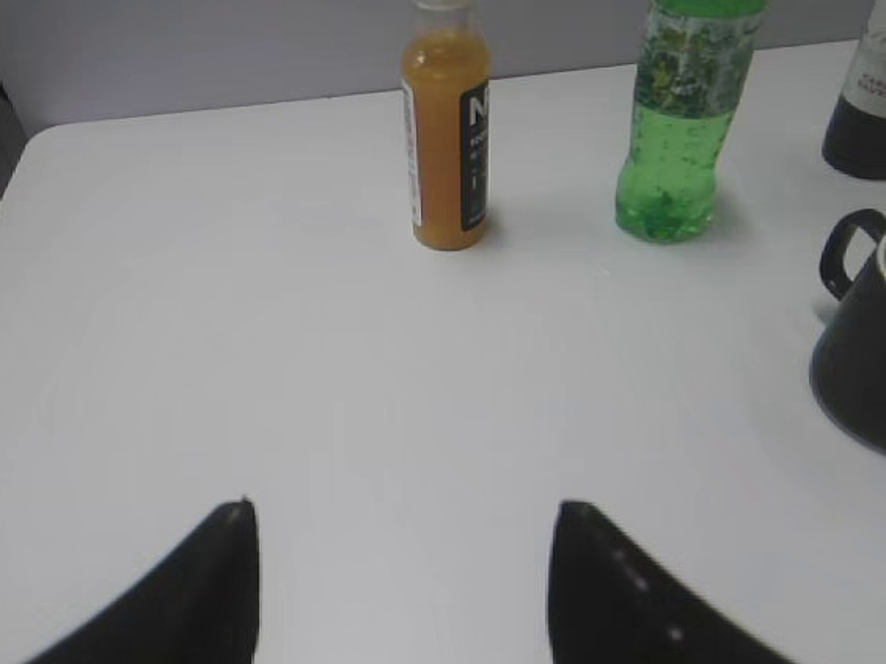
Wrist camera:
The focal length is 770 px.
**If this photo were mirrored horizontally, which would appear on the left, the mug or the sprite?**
The mug

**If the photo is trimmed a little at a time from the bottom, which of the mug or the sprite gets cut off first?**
The mug

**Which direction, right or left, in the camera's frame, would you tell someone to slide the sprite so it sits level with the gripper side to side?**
Left

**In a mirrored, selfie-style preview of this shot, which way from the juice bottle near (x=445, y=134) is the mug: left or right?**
Left

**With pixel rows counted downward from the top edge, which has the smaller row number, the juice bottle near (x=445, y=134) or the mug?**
The juice bottle

